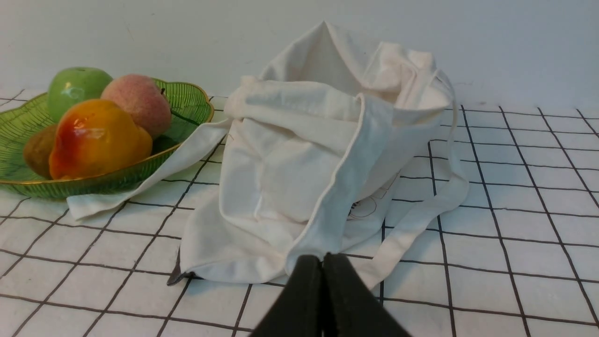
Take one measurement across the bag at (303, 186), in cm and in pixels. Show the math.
True size ≈ 28.5 cm
Opposite edges: (210, 279), (433, 59)
Apparent size = √((433 - 210)² + (279 - 59)²) = 313 px
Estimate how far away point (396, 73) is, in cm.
43.6
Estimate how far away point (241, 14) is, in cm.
52.4
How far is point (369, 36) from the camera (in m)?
0.513
